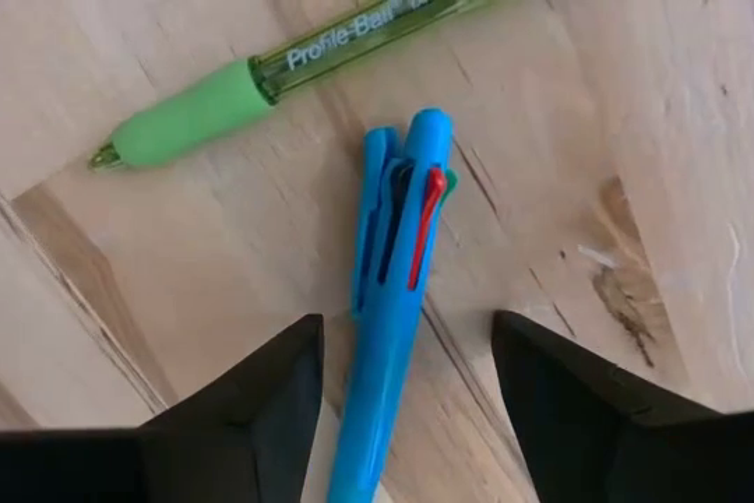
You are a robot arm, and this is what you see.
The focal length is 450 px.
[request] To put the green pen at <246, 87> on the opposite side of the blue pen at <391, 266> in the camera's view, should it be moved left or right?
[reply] right
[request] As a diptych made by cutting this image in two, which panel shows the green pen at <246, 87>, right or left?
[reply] left
